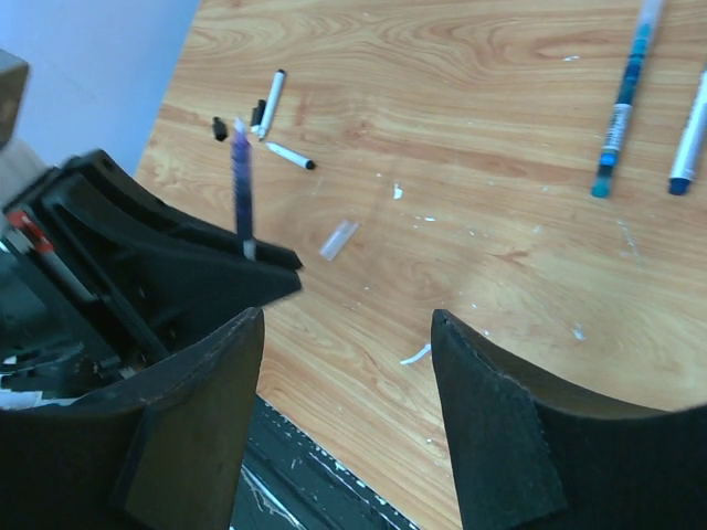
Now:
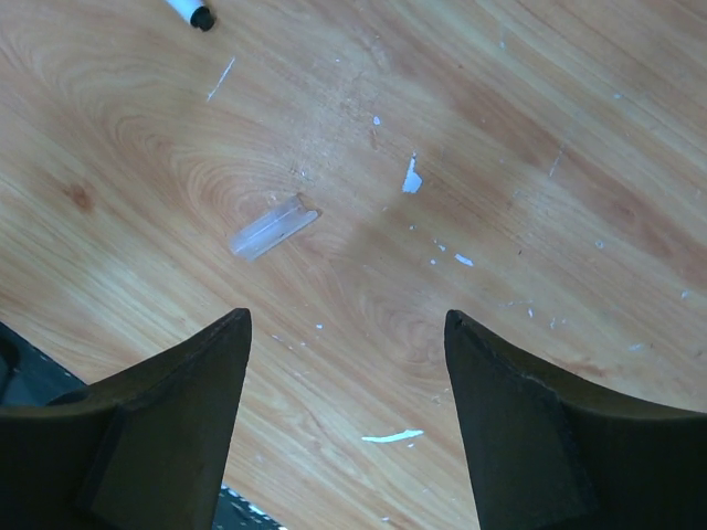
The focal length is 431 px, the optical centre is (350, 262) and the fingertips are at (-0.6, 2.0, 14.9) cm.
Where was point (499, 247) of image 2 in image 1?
[444, 205]
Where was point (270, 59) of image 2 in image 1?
[336, 170]
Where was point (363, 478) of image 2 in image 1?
[407, 401]
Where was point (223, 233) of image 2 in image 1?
[318, 253]
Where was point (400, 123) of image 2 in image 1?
[386, 171]
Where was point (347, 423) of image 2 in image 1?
[390, 353]
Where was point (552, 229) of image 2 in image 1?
[465, 185]
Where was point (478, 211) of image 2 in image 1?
[430, 193]
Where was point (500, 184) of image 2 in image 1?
[434, 176]
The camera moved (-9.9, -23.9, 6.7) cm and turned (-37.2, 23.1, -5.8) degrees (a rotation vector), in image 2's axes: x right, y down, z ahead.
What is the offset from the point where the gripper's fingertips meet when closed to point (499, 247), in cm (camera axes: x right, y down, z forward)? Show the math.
In image 1: (444, 205)
Lens distortion: small
With the camera's turn undone = (444, 205) rotated by (37.2, -23.1, 5.8) degrees = (289, -160)
Disparity in y = -160 - 247 = -407 px
Pixels from centre = -160 - 262 = -422 px
Depth = (focal length * move down - pixels from centre * move ahead) / disparity = (431 * (-23.9) - (-422) * 6.7) / (-407) = (-10300.9 - (-2827.4)) / (-407) = -7473.5 / (-407) = 18.4 cm
Right of the camera = (x - centre x) * depth / focal length = (499 - 350) * 18.4 / 431 = 6.4 cm
Down from the camera = (y - centre y) * depth / focal length = (247 - 262) * 18.4 / 431 = -0.6 cm
Offset = (right, down, depth) - fingertips = (6.4, -0.6, 18.4) - (-0.6, 2.0, 14.9) = (7.0, -2.6, 3.5) cm
Would closing now pinch that exact spot? no
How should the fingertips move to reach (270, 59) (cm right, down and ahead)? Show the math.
In image 1: (336, 170)
Lens distortion: small
With the camera's turn undone = (336, 170) rotated by (37.2, -23.1, 5.8) degrees = (118, -306)
Disparity in y = -306 - 59 = -365 px
Pixels from centre = -306 - 262 = -568 px
Depth = (focal length * move down - pixels from centre * move ahead) / disparity = (431 * (-23.9) - (-568) * 6.7) / (-365) = (-10300.9 - (-3805.6)) / (-365) = -6495.3 / (-365) = 17.8 cm
Right of the camera = (x - centre x) * depth / focal length = (270 - 350) * 17.8 / 431 = -3.3 cm
Down from the camera = (y - centre y) * depth / focal length = (59 - 262) * 17.8 / 431 = -8.4 cm
Offset = (right, down, depth) - fingertips = (-3.3, -8.4, 17.8) - (-0.6, 2.0, 14.9) = (-2.7, -10.4, 2.9) cm
Would closing now pinch that exact spot? no
